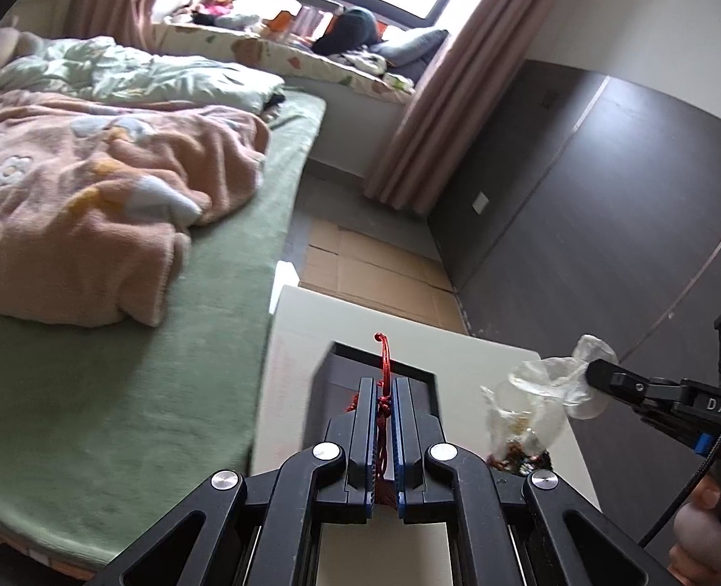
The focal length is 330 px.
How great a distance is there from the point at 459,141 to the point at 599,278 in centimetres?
108.5

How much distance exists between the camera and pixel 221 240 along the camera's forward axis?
0.389 metres

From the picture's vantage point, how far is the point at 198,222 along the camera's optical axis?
0.374m

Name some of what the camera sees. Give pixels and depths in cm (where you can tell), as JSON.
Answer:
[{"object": "crumpled clear plastic bag", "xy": [544, 385]}, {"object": "bed", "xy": [113, 411], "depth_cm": 19.0}, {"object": "pink blanket", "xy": [75, 209]}, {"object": "pale worktop", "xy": [491, 358], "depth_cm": 44.3}, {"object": "red cord bracelet", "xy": [386, 358]}]

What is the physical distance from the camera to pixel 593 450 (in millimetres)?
591

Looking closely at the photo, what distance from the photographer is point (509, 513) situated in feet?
0.191

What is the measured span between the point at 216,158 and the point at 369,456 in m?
0.458

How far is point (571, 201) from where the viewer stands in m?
0.893

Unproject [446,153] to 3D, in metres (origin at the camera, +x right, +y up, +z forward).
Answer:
(0.441, 0.731, 1.568)

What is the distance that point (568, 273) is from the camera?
85.6 cm

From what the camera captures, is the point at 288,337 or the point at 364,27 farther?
the point at 364,27

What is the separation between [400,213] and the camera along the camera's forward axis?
1.850 meters

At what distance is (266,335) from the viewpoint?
1.051 ft

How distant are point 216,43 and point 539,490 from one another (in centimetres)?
189.8

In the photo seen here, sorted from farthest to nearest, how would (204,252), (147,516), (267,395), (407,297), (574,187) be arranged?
(407,297), (574,187), (204,252), (267,395), (147,516)

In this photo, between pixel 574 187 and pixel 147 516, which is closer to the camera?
pixel 147 516

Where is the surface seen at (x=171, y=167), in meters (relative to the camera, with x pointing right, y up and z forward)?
(-0.245, 0.162, 0.350)

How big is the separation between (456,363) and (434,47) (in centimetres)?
186.9
